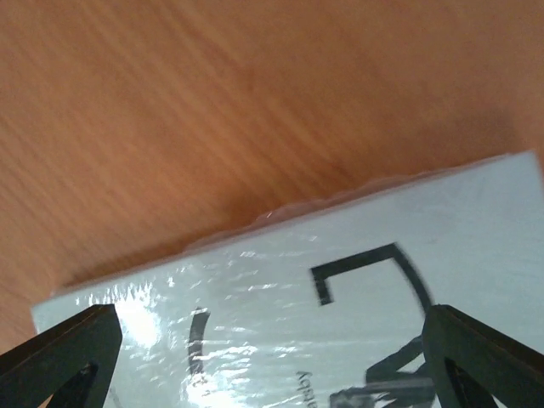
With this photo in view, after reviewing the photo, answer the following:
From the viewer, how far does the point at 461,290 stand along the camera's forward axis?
0.134 meters

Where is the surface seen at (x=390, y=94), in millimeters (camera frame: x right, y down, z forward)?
(54, -49, 146)

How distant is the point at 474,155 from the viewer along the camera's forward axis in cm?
14.8

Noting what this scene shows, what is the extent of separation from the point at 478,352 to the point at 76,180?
0.162 metres

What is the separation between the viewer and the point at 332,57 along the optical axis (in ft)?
0.476

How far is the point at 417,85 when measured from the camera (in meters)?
0.146

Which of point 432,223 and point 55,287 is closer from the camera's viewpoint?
point 432,223

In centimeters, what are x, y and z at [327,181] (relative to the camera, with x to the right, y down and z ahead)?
(2.7, -1.1, 15.0)

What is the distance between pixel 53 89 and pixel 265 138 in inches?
3.85

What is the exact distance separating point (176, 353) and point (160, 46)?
132 mm

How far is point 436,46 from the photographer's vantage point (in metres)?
0.144

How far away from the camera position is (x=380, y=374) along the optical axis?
0.451ft

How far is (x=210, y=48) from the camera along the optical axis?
14.6 centimetres

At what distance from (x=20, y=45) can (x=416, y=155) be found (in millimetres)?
183

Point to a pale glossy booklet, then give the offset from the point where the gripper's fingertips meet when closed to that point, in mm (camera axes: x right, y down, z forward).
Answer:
(340, 314), offset (29, 10, 40)

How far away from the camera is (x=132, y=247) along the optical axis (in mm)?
153
